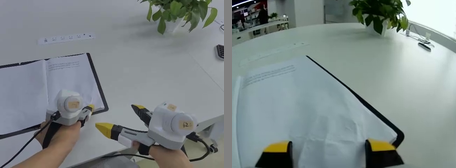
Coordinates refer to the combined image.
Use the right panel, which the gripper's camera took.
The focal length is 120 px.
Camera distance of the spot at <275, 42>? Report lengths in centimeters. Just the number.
49.4
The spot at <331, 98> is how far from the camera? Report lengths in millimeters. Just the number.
174
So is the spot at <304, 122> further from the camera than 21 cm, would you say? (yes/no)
No
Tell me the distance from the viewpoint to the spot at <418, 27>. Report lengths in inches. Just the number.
62.5
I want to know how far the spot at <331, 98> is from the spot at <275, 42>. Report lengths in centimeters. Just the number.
51.5
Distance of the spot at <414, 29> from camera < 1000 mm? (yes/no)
No
